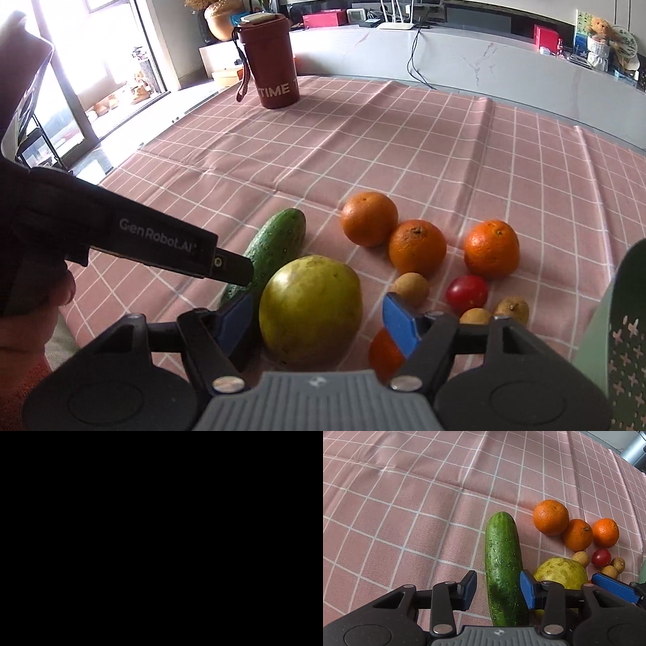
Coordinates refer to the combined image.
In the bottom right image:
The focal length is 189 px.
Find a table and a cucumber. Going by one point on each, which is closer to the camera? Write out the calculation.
Table: at (397, 487), depth ≈ 21.0 cm
Cucumber: at (504, 560), depth ≈ 17.2 cm
Compare the depths: 17.2 < 21.0
Closer to the camera: cucumber
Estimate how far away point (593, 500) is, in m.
0.307
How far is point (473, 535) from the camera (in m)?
0.212
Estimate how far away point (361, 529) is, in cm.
17.4
